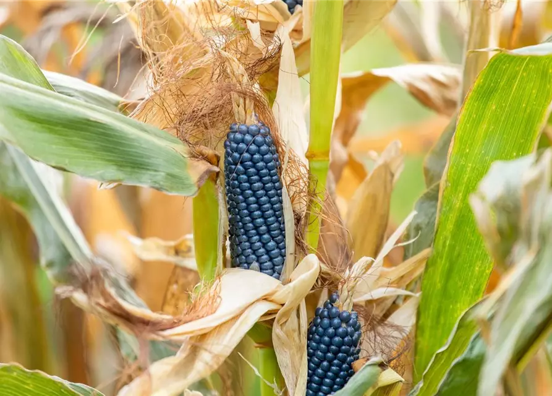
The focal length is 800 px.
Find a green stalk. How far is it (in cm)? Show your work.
Location: (206, 229)
Edge pixels: (206, 280), (209, 177)
Size in pixels = √((209 − 206)² + (280 − 177)²) = 103 px
True size ≈ 7.4 cm
Depth = focal length × true size / size in pixels = 800 × 7.4 / 103 = 57.5 cm
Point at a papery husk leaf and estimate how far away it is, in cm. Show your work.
Location: (290, 101)
Edge pixels: (282, 26), (292, 193)
Size in pixels = √((292 − 282)² + (193 − 26)²) = 167 px
True size ≈ 12.2 cm
Depth = focal length × true size / size in pixels = 800 × 12.2 / 167 = 58.4 cm
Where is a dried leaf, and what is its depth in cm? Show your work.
Location: (373, 205)
Edge pixels: (355, 260), (394, 142)
Size in pixels = √((394 − 355)² + (260 − 142)²) = 124 px
True size ≈ 10.9 cm
Depth = focal length × true size / size in pixels = 800 × 10.9 / 124 = 70.3 cm
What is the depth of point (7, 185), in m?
0.684
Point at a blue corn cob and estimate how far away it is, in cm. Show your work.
Location: (254, 200)
Edge pixels: (246, 125), (261, 271)
Size in pixels = √((261 − 246)² + (271 − 125)²) = 147 px
True size ≈ 9.8 cm
Depth = focal length × true size / size in pixels = 800 × 9.8 / 147 = 53.3 cm
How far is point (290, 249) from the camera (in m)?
0.552
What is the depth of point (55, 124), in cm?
48.5
